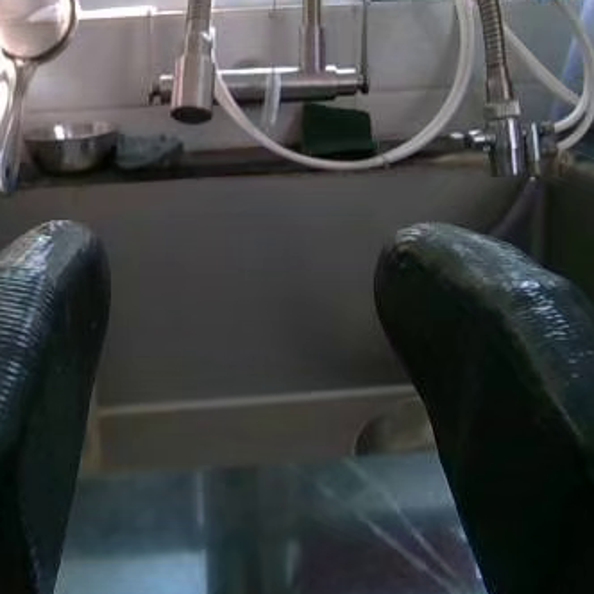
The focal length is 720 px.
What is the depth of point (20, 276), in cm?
7.6
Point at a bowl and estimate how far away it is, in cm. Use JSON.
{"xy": [67, 147], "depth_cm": 59.8}
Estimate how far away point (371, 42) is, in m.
0.640
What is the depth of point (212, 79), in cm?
40.6
